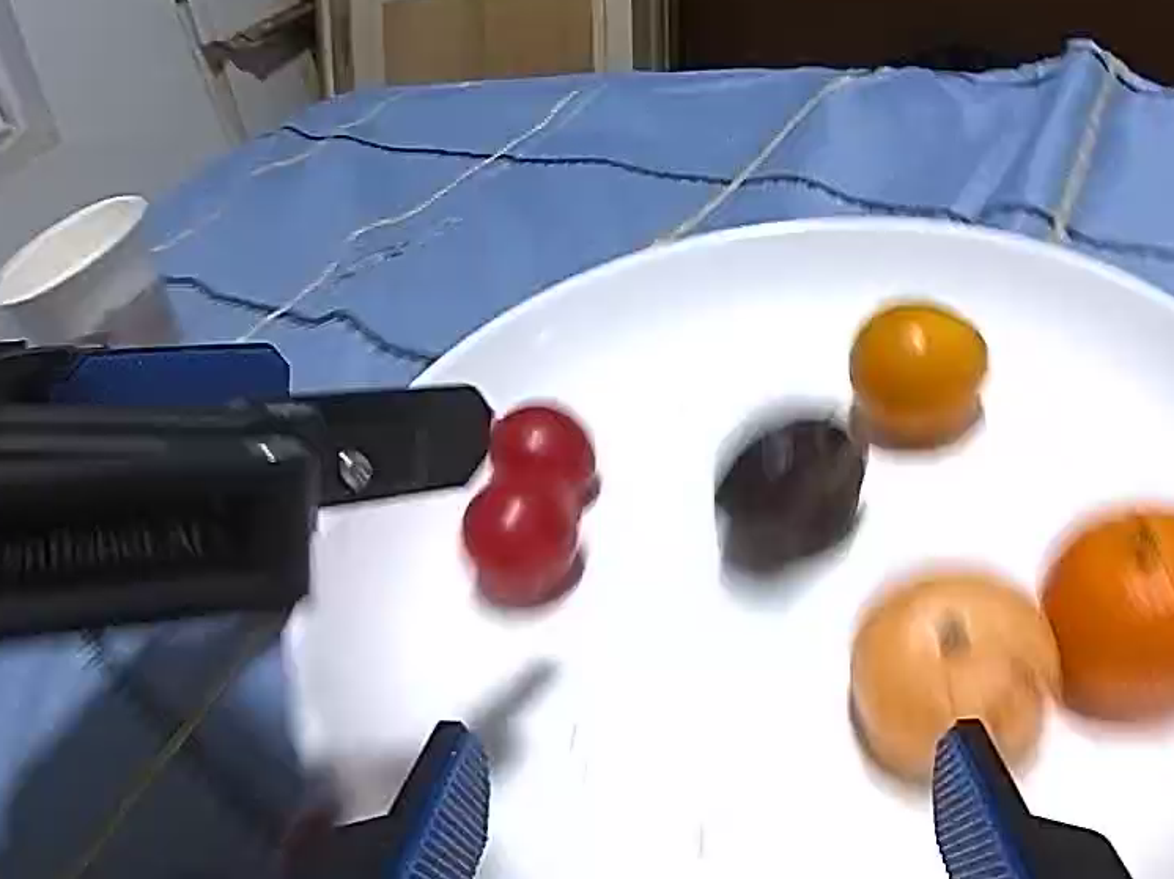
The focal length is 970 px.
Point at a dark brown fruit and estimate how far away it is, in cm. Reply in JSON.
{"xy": [790, 485], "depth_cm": 23.6}
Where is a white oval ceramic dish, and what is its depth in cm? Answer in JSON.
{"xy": [704, 876], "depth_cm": 18.3}
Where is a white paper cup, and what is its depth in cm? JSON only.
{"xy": [82, 286], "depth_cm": 29.7}
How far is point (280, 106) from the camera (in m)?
1.418
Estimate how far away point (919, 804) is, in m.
0.190
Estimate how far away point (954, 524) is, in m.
0.247
